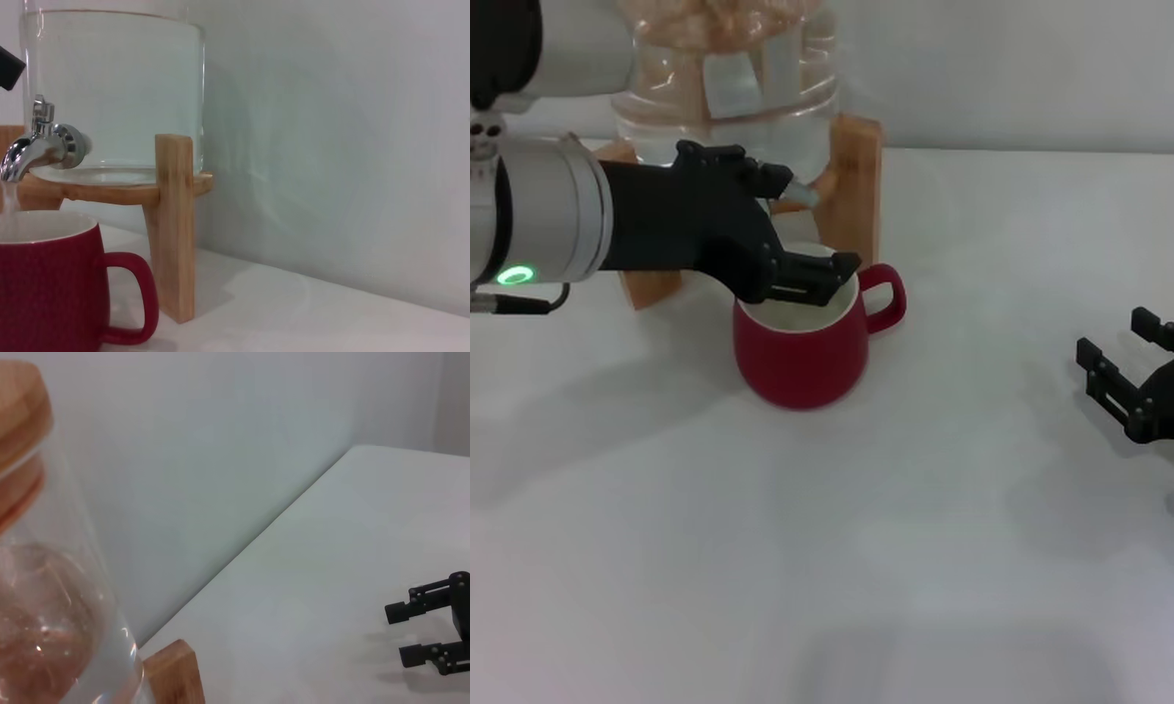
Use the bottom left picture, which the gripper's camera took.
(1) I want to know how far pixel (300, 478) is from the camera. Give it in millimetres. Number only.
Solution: 689
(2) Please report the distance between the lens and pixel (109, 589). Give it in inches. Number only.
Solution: 16.8
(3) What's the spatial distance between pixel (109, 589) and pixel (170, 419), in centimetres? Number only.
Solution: 17.4
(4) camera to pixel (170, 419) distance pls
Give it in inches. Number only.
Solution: 17.1
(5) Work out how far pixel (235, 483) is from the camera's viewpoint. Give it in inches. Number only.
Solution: 21.8
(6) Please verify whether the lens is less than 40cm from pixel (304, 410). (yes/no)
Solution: No
